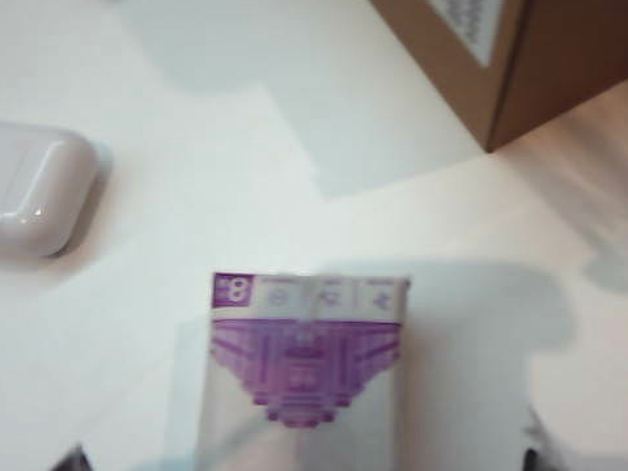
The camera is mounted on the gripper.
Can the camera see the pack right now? Yep
